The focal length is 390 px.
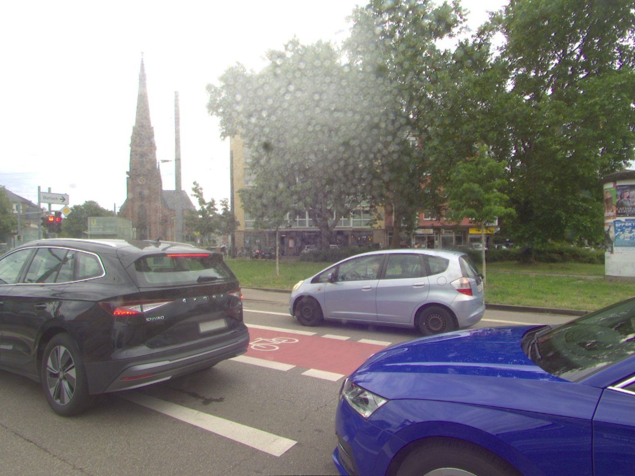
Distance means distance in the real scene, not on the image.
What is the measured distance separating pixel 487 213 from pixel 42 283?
12610 millimetres

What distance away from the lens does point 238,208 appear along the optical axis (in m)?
50.9

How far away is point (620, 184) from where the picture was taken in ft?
49.9

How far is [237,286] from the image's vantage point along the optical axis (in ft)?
14.1

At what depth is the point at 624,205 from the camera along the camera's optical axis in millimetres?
15103

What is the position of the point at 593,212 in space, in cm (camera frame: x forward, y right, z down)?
(2266, 1584, -143)

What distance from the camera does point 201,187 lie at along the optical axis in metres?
28.4

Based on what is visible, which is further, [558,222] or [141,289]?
[558,222]

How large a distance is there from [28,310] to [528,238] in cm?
2692

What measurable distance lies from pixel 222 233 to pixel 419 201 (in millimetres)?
18432

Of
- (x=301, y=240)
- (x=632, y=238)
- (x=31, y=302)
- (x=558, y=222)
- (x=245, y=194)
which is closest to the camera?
(x=31, y=302)

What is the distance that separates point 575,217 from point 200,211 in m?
23.8

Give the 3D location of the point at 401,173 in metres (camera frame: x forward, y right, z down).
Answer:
(31.51, 6.72, -4.97)

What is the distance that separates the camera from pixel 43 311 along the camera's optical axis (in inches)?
143

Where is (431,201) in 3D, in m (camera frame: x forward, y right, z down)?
(25.53, 7.42, -2.29)

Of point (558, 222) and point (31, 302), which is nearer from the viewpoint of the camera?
point (31, 302)

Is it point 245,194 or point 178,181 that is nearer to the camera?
point 178,181

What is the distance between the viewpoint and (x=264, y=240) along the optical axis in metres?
51.1

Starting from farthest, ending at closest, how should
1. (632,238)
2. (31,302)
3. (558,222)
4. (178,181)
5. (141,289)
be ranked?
(558,222) → (178,181) → (632,238) → (31,302) → (141,289)

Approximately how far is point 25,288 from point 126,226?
39.1 meters

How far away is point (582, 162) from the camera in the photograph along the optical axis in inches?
839

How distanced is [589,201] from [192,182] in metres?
26.4

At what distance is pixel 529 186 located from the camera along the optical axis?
1078 inches
